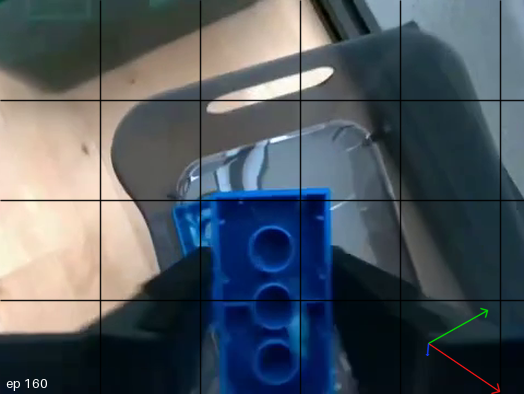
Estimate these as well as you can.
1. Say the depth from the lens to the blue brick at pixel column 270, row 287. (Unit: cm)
9.6 centimeters.
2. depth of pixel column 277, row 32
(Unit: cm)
22.4 centimeters.
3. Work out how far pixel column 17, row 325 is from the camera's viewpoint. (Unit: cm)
19.9 centimeters.
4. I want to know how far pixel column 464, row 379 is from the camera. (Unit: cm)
5.1 centimeters.
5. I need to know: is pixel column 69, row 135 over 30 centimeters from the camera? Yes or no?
No.
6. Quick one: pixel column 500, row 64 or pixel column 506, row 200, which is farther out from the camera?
Pixel column 500, row 64.
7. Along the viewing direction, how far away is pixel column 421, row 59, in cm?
14.6 centimeters.
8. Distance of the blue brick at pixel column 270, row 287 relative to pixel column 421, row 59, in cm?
11.2 centimeters.
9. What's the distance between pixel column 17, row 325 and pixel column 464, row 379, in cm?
23.2 centimeters.
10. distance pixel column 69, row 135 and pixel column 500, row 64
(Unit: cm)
128.4 centimeters.
